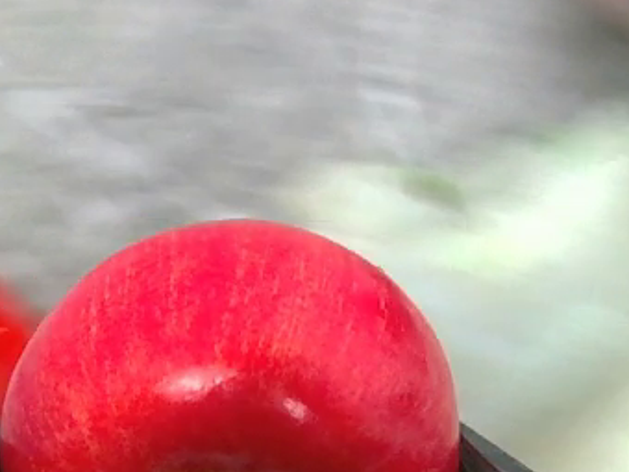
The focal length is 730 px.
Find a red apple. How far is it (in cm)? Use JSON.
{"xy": [230, 448], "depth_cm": 9.9}
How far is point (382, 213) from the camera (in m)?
0.473
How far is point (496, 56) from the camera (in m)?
0.535
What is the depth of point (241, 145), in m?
0.501
